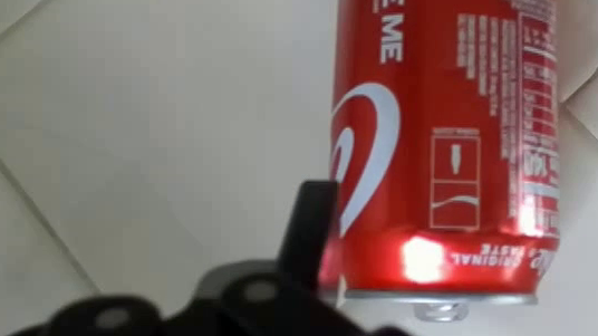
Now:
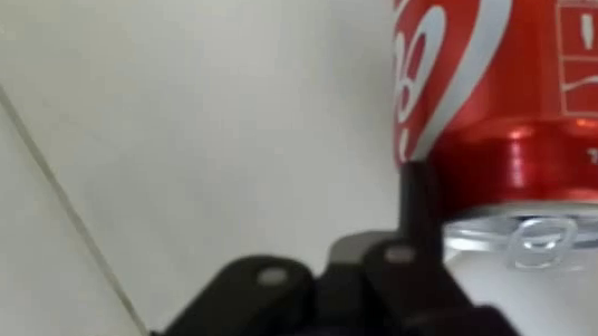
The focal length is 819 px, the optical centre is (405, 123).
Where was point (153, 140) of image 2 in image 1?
[133, 195]
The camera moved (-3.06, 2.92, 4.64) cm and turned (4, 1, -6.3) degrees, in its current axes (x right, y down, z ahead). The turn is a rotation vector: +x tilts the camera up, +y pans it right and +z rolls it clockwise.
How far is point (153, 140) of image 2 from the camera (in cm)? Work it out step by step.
Same point in image 1: (133, 195)
Lens distortion: small
With the camera's turn undone = (133, 195) rotated by (-4, -1, 6.3) degrees = (105, 222)
Shift in y = 222 - 140 = 82 px
Pixels from centre = 222 - 123 = 99 px
Depth = (focal length × move down - pixels from centre × move ahead) / shift = (819 × 2.92 - 99 × 4.64) / 82 = (2391.48 - 459.36) / 82 = 1932.12 / 82 = 23.6 cm
